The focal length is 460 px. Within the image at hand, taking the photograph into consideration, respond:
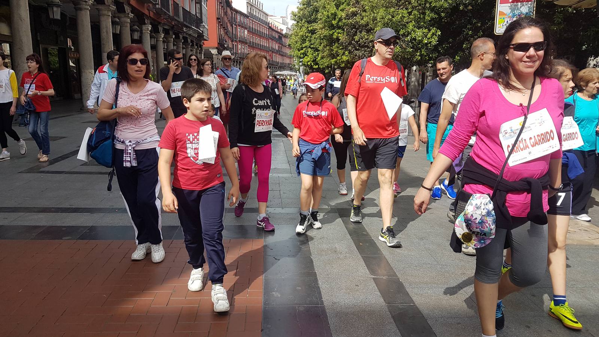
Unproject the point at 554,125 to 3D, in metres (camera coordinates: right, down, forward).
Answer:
(1.32, -0.22, 2.39)

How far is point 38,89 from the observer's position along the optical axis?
307 inches

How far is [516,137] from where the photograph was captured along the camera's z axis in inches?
93.8

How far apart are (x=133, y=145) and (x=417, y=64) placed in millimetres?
14547

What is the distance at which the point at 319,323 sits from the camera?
3014 mm

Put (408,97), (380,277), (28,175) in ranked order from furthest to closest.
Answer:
(408,97), (28,175), (380,277)

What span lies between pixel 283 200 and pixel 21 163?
4.89 meters

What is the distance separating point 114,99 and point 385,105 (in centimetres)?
246

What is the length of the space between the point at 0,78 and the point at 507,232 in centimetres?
834

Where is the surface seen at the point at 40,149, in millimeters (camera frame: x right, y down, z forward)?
(-4532, -325, 8109)

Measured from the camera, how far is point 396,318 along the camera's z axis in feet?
10.2

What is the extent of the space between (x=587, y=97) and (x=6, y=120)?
28.7 feet

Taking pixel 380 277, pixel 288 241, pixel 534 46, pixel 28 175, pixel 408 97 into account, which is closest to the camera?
pixel 534 46

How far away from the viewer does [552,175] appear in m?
2.65

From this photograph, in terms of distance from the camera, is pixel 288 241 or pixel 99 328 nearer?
pixel 99 328

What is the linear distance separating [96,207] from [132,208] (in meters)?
1.84

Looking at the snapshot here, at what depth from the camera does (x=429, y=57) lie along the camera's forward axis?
15344 mm

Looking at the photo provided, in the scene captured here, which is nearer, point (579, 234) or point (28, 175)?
point (579, 234)

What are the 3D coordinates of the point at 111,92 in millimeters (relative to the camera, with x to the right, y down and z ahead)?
(-1534, -621, 3771)

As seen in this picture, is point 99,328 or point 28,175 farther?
point 28,175

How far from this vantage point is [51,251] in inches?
164

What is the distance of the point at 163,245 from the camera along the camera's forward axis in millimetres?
4391

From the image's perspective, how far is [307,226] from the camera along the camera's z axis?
197 inches
